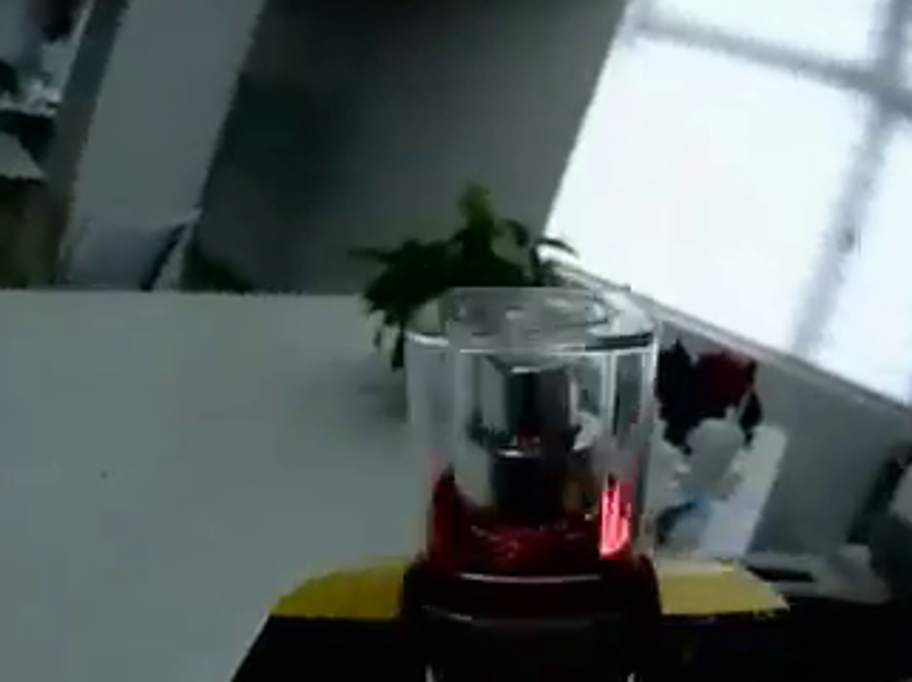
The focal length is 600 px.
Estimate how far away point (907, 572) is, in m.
0.136
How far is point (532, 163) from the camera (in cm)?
251.1
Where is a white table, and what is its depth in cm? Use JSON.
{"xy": [52, 458], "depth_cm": 51.4}
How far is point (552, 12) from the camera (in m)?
2.451
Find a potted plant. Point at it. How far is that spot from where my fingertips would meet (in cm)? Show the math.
Where the fingertips would meet: at (496, 537), depth ≈ 12.4 cm
Potted plant: at (464, 254), depth ≈ 104.2 cm
Ahead = object depth - fingertip depth = 104.2 - 12.4 = 91.8 cm
Right of the fingertips ≈ -7.4 cm
Down from the fingertips ≈ -13.8 cm
Total distance = √(ahead² + right² + down²) = √(91.8² + (-7.4)² + (-13.8)²) = 93.1 cm
